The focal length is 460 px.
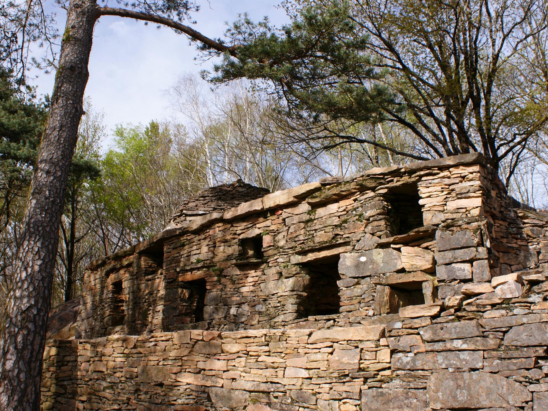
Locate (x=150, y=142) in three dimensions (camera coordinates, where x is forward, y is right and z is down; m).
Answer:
(21.35, -5.79, -2.93)

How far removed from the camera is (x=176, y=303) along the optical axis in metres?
9.95

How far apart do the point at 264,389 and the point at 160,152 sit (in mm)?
16502

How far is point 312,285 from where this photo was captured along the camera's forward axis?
8.24 m

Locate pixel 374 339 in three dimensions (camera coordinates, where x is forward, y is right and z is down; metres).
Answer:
(5.45, 1.19, 1.60)

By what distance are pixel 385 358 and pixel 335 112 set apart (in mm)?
6020

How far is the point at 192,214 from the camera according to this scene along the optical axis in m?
12.0

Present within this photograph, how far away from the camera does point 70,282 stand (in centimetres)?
1768

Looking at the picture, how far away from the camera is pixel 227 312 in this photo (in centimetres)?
891

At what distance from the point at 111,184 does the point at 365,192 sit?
16.5 m

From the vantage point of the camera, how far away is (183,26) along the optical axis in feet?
30.3

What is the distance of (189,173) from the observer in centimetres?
1998

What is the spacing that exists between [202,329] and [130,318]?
121 inches

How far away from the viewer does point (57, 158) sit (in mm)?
7352

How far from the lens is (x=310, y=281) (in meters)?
8.03

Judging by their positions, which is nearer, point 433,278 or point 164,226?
point 433,278

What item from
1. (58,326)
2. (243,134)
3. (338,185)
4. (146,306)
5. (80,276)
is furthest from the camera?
(80,276)

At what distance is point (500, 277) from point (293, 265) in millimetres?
3961

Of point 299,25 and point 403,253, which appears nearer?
point 403,253

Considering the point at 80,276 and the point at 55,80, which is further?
the point at 80,276

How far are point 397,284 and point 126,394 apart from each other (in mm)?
4790

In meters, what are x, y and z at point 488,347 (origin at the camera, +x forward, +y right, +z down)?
(4.44, 2.08, 1.37)

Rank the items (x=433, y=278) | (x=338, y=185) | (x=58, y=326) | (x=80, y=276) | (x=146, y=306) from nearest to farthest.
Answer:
(x=433, y=278) < (x=338, y=185) < (x=146, y=306) < (x=58, y=326) < (x=80, y=276)
